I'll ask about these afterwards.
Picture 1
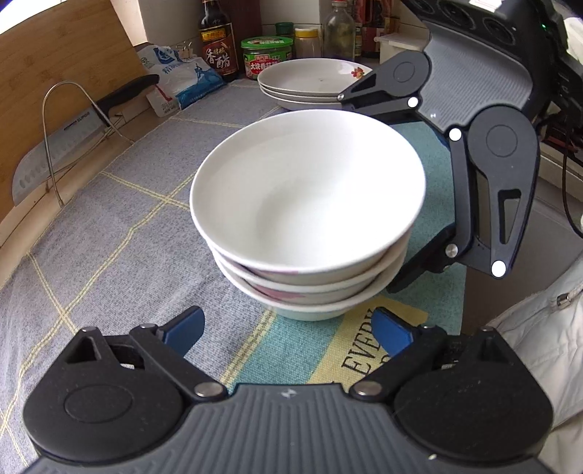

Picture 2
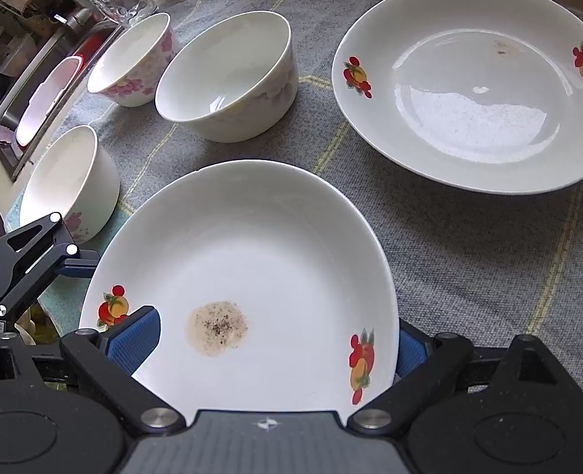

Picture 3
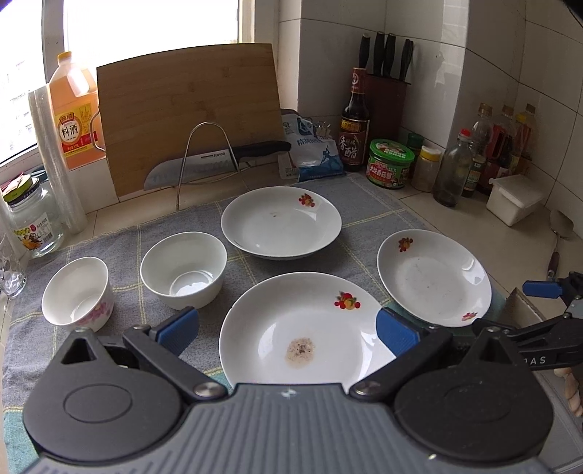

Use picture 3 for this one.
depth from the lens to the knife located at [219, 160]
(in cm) approx. 48 cm
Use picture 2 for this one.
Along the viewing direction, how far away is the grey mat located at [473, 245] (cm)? approx. 16 cm
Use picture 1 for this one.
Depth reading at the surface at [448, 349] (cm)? approx. 9 cm
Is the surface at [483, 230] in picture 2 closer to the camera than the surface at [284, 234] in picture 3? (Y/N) Y
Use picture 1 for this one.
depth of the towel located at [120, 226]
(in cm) approx. 23 cm
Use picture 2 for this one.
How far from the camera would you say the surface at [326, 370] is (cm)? approx. 14 cm
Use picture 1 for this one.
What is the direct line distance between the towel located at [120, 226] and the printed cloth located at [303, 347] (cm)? approx. 20 cm
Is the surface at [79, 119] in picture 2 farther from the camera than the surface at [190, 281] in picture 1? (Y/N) Y
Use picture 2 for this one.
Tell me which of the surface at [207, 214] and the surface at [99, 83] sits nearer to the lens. the surface at [207, 214]
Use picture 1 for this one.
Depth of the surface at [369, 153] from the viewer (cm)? approx. 15 cm
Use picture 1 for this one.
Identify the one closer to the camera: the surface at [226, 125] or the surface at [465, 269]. the surface at [465, 269]
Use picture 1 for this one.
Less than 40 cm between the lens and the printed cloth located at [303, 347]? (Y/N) Y
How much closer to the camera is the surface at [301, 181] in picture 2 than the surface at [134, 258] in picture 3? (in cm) 23 cm
